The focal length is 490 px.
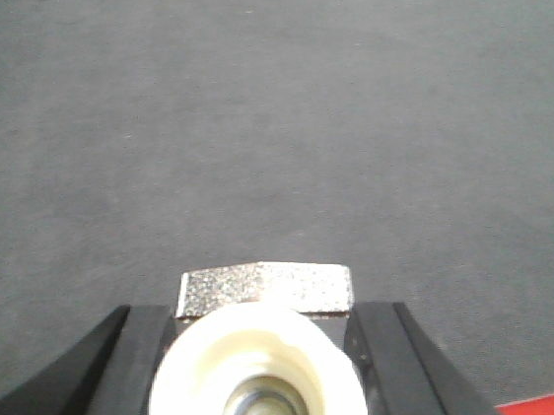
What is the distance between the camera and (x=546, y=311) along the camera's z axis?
1.249ft

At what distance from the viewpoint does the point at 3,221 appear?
0.430 m

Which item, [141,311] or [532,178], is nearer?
[141,311]

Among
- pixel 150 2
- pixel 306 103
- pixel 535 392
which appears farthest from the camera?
pixel 150 2

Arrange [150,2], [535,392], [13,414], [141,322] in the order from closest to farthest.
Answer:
1. [13,414]
2. [141,322]
3. [535,392]
4. [150,2]

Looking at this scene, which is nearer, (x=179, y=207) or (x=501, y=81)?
(x=179, y=207)

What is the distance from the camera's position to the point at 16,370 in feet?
1.114

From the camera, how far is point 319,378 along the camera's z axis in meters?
0.096

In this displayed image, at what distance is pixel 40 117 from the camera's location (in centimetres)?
52.5

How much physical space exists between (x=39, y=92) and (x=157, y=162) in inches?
7.65

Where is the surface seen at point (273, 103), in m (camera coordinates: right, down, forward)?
(-0.004, -0.117, 0.546)

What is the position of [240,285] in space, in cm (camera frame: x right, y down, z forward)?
(-0.8, 1.8, 11.1)

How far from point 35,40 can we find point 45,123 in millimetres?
183

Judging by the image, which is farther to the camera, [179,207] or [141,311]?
[179,207]

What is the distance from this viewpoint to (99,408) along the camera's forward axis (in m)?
0.081

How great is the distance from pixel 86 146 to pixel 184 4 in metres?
0.315

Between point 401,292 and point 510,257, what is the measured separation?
101 millimetres

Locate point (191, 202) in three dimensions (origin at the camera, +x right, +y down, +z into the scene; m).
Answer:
(-0.079, -0.004, 0.447)

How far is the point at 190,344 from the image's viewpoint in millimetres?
97

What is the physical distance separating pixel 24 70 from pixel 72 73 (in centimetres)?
6.1

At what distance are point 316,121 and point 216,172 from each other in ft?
0.422

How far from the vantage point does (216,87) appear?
565 millimetres

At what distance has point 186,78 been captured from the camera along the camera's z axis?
1.891ft
